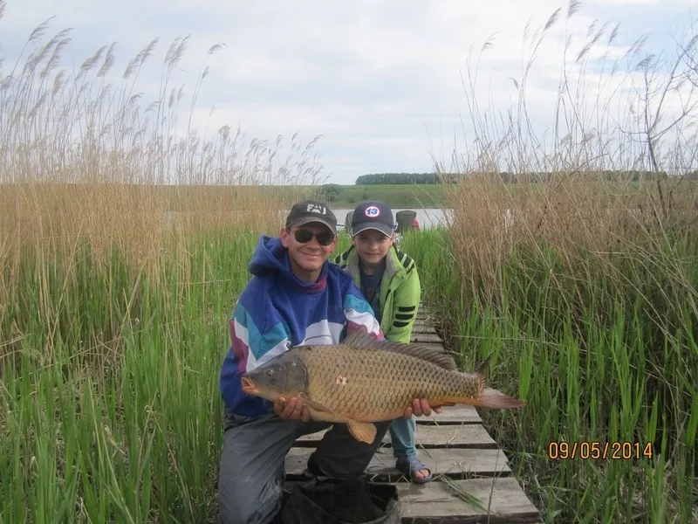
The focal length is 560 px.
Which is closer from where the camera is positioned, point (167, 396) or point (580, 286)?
point (167, 396)

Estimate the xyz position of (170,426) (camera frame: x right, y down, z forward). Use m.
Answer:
(-0.70, 0.65, 2.19)

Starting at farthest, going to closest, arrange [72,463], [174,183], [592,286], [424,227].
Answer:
1. [424,227]
2. [174,183]
3. [592,286]
4. [72,463]

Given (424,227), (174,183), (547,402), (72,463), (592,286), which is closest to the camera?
(72,463)

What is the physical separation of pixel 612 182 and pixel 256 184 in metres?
6.55

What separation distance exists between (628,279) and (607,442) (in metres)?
0.91

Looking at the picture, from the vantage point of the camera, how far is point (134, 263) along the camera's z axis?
11.1 feet

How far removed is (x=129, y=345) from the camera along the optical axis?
2324 millimetres

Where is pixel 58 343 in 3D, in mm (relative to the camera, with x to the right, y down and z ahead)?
(-1244, 350, 2387)

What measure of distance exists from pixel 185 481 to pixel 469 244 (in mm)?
2956

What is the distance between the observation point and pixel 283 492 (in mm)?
2227

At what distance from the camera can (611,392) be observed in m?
2.57

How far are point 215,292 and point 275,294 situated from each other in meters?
1.97

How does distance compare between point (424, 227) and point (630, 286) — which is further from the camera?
point (424, 227)

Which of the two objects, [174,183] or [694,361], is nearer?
[694,361]

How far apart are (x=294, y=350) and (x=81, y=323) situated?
1.87 metres

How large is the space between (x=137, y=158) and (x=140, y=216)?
0.83 metres

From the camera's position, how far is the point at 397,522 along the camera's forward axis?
1928 mm

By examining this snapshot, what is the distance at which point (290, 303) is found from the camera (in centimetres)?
227

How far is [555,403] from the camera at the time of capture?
251 centimetres

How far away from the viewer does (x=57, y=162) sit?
3887 millimetres

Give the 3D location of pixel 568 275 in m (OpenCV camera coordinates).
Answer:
(1.30, 0.08, 3.29)

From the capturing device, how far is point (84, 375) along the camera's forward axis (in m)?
2.52
